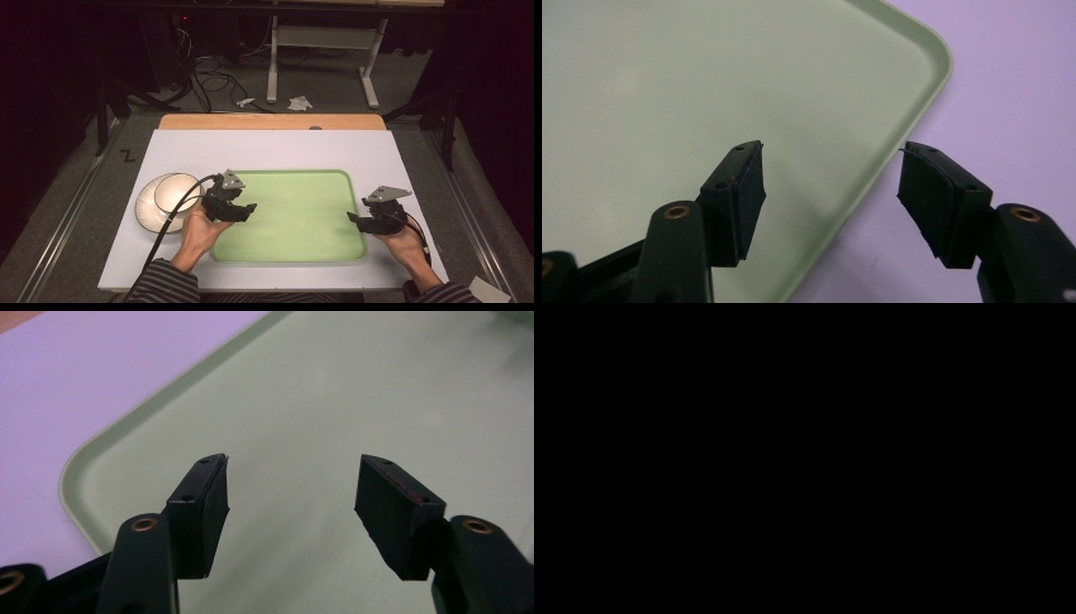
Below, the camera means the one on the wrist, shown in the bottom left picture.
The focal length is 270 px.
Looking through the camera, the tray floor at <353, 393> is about 0.268 meters away.
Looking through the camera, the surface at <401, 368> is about 0.276 meters away.
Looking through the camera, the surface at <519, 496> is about 0.229 meters away.
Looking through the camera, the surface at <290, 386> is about 0.271 meters away.
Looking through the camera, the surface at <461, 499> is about 0.229 meters away.
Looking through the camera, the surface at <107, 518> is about 0.210 meters away.
